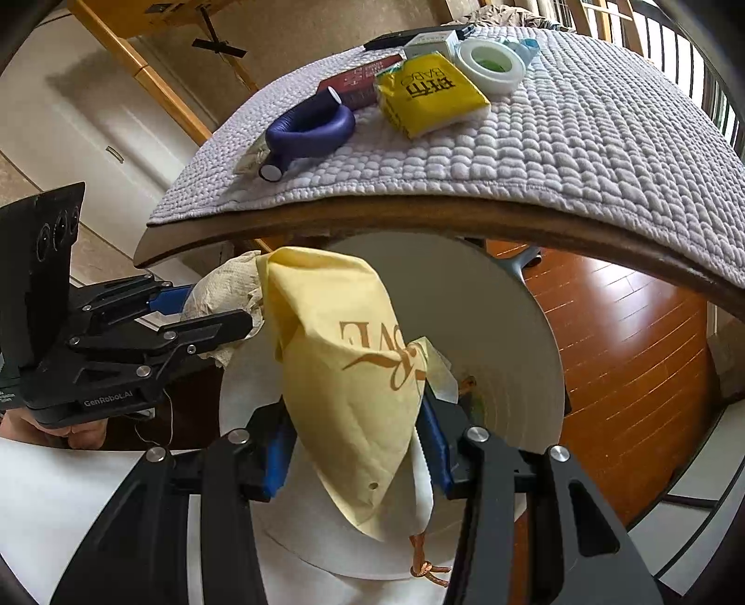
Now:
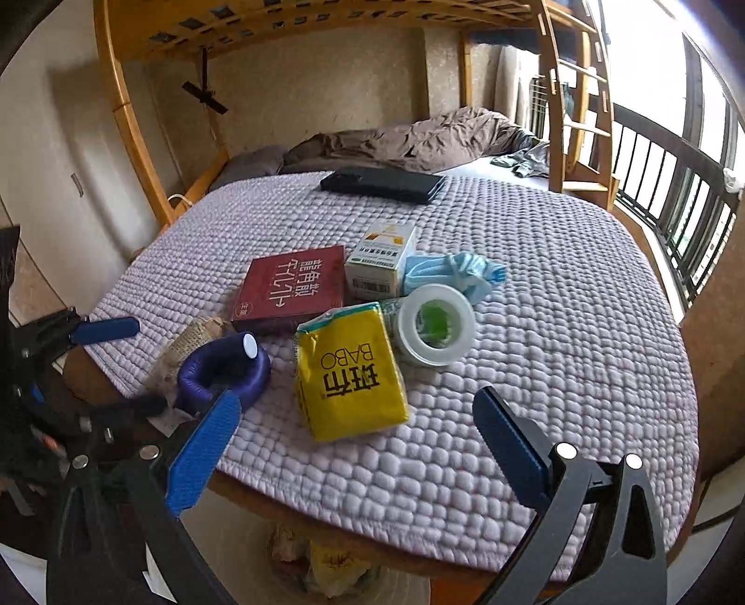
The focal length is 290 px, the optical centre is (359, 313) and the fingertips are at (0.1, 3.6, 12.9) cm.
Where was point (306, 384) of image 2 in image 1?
[392, 98]
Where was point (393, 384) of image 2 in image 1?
[467, 84]
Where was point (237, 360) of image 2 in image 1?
[322, 115]
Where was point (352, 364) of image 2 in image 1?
[428, 78]
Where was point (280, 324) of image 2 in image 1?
[357, 102]
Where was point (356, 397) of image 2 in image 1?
[438, 95]
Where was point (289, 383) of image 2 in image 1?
[375, 125]
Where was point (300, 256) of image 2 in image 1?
[363, 66]
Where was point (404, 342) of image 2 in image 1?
[467, 66]
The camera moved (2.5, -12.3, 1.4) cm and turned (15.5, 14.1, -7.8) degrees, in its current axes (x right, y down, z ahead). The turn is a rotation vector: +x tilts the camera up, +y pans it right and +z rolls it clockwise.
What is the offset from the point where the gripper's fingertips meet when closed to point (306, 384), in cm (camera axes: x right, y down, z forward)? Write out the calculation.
Same point in image 1: (392, 98)
Lens distortion: too large to triangulate
Estimated depth ~ 15.2 cm
Right of the camera ~ -2.8 cm
Down from the camera ~ 3.9 cm
Offset = (right, down, depth) - fingertips = (-2.8, 3.9, 15.2) - (0.1, 3.6, 12.9) = (-2.9, 0.3, 2.3) cm
Between the fingers? no
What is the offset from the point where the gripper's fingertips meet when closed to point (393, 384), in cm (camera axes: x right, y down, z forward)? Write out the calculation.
Same point in image 1: (467, 84)
Lens distortion: too large to triangulate
Estimated depth ~ 14.7 cm
Right of the camera = (x - centre x) * depth / focal length = (393 - 359) * 14.7 / 290 = 1.7 cm
Down from the camera = (y - centre y) * depth / focal length = (384 - 313) * 14.7 / 290 = 3.6 cm
Offset = (right, down, depth) - fingertips = (1.7, 3.6, 14.7) - (0.1, 3.6, 12.9) = (1.6, 0.0, 1.8) cm
Between the fingers? no
